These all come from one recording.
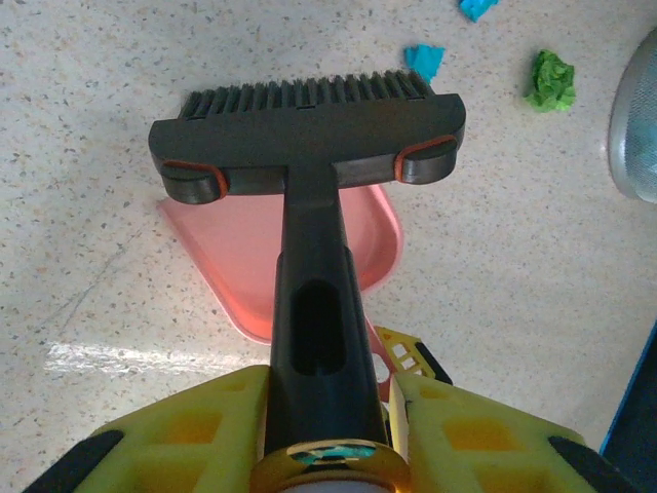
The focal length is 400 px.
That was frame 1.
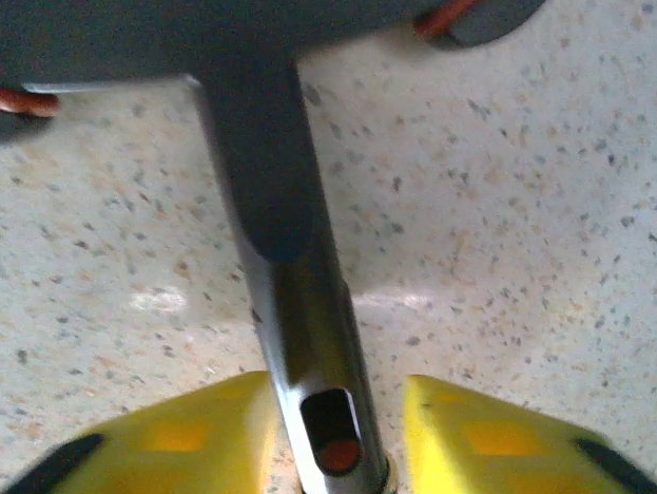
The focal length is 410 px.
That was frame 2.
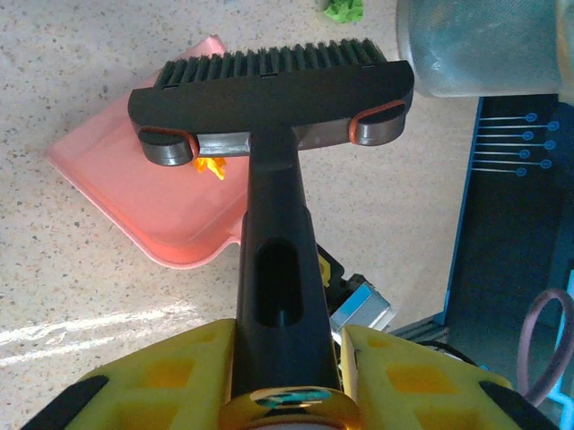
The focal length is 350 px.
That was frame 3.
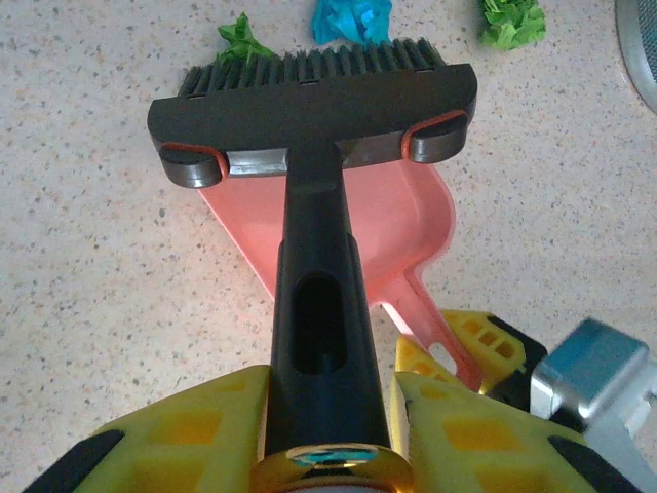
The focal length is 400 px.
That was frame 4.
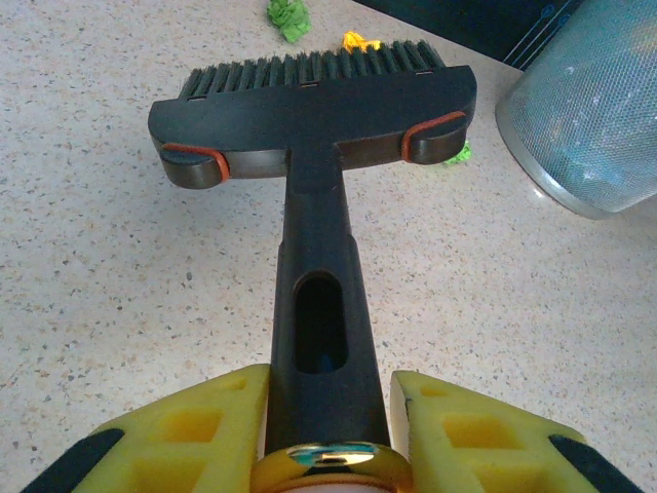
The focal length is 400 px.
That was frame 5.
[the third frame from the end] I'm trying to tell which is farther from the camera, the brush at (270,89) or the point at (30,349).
point at (30,349)
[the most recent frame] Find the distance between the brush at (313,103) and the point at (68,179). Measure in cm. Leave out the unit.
17.0
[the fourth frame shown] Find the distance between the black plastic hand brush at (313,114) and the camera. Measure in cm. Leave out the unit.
15.4
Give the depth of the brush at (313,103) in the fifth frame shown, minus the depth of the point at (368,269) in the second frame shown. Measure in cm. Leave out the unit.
4.8
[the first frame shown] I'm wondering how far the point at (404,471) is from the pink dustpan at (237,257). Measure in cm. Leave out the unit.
23.6
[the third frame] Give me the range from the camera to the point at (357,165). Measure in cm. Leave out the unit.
48.3
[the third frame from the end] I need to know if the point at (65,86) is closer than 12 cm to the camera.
no
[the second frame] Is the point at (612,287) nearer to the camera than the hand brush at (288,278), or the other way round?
hand brush at (288,278)
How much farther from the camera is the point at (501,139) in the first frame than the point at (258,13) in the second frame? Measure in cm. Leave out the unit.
31.6
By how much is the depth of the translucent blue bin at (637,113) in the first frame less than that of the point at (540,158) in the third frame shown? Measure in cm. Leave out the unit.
25.1
